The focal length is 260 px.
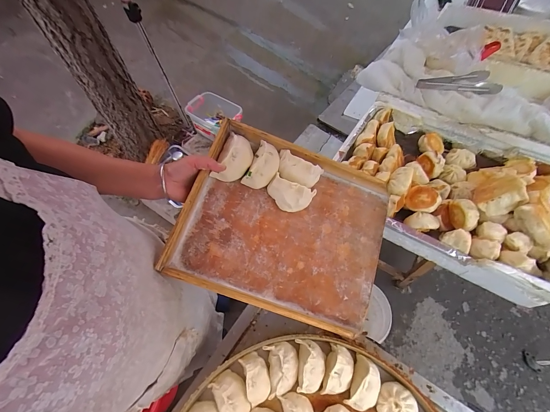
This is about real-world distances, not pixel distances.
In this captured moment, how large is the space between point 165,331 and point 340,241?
345 mm

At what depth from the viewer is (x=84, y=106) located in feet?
5.373

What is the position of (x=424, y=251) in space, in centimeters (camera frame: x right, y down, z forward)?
(39.0, 11.8, 68.6)

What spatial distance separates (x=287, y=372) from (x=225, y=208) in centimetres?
34.4

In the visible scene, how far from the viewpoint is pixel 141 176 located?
0.434 metres

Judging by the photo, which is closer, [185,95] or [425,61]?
[425,61]

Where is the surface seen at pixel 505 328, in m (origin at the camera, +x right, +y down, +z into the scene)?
(1.025, 0.544, 1.172)

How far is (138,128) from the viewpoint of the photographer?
52.53 inches

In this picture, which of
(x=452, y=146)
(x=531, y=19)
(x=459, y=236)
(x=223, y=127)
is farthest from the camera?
(x=531, y=19)

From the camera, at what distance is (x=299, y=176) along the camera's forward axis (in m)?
0.507

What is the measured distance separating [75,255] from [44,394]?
10.2 centimetres

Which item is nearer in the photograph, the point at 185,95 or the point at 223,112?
the point at 223,112

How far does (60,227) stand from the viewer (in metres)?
0.211

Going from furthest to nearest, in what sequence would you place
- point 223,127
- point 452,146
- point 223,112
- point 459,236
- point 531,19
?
point 223,112 > point 531,19 > point 452,146 > point 459,236 > point 223,127

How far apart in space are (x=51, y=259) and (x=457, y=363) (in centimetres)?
146.2

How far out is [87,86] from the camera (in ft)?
3.568

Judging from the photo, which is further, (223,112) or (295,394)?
(223,112)

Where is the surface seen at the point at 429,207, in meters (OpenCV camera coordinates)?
(0.396, 0.005, 0.678)

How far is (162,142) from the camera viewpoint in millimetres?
1354

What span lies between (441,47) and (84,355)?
114.4 cm

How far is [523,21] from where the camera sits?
3.339ft

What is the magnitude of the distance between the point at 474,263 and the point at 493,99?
1.528 ft

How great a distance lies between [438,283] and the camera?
1.294m
